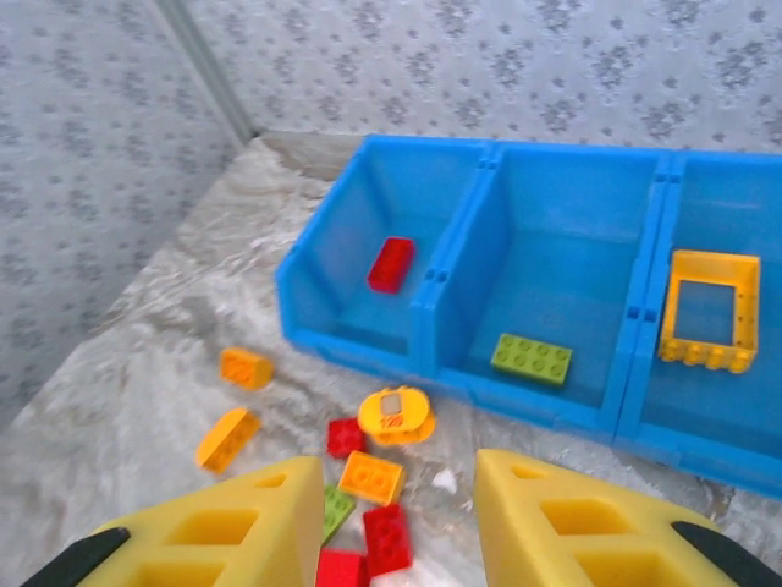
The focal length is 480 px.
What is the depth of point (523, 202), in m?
0.498
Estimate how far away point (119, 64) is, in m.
0.655
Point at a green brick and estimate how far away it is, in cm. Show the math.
Pixel: (526, 357)
Edges: (495, 349), (567, 368)
Size in the image = sqrt((567 - 495)^2 + (368 - 349)^2) = 74 px
Actual size: about 6.3 cm
Depth = focal length * actual size / size in the image = 480 * 6.3 / 74 = 40.9 cm
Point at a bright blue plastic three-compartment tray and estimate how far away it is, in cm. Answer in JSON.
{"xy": [546, 241], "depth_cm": 51.5}
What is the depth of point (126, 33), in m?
0.655
